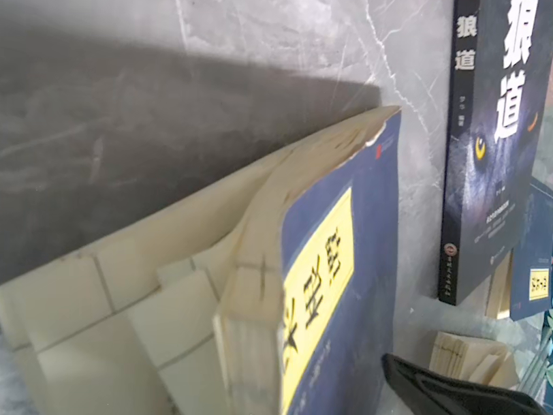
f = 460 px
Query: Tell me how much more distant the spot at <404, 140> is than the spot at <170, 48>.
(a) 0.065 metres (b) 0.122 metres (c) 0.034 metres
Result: b
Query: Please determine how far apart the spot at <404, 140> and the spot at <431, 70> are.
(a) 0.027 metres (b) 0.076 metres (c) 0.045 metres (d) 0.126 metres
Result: c
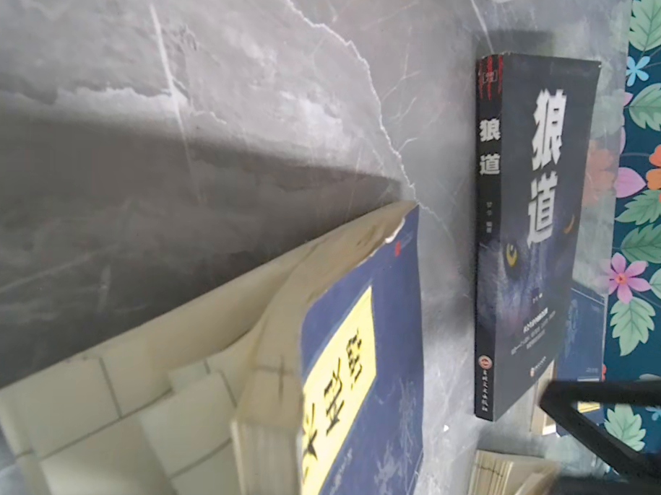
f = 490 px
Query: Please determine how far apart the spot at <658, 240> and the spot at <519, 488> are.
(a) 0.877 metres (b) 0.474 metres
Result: b
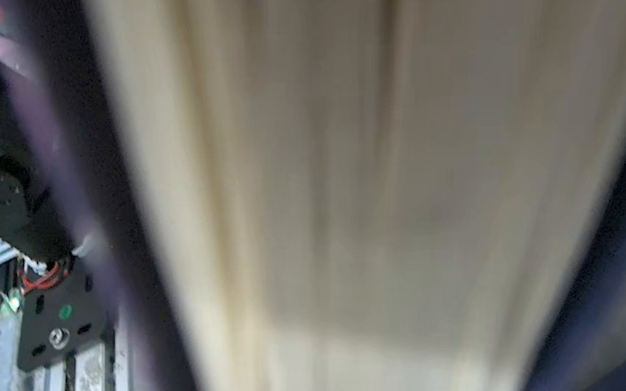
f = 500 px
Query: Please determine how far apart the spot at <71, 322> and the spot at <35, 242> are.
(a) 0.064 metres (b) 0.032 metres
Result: a
